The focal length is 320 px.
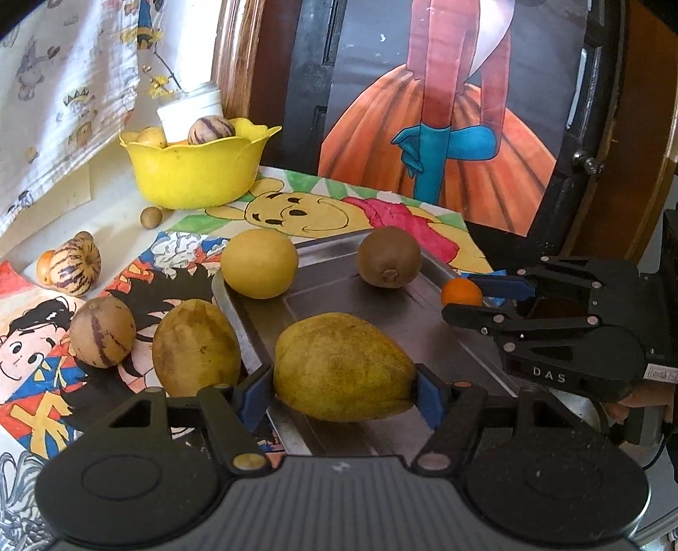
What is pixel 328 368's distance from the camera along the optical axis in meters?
0.127

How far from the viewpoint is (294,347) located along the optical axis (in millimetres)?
136

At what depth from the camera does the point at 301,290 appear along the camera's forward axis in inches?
10.41

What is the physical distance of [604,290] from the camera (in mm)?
158

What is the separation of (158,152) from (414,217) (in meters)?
0.358

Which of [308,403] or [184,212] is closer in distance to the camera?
[308,403]

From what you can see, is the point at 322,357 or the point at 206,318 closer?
the point at 322,357

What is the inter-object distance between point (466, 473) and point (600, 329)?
0.151m

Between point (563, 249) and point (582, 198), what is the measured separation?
0.557 feet

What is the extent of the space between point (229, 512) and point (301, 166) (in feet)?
2.496

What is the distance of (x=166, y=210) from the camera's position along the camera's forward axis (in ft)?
1.160

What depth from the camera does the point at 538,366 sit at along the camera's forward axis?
13.8 centimetres

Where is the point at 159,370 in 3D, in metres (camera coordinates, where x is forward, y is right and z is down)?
(0.141, -0.095, 0.040)

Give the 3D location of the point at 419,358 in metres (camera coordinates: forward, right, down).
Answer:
(0.219, 0.056, 0.047)

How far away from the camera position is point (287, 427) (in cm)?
15.1

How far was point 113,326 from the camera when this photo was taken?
0.156 meters

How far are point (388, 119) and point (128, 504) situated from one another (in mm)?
750

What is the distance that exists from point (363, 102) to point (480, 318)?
0.613m

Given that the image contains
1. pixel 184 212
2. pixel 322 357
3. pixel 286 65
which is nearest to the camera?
pixel 322 357

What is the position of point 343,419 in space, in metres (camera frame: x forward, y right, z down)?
(0.133, 0.001, 0.056)

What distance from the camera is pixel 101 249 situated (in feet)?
0.874

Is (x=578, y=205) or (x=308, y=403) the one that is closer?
(x=308, y=403)

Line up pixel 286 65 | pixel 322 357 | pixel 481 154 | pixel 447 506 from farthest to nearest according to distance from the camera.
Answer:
pixel 481 154
pixel 286 65
pixel 322 357
pixel 447 506
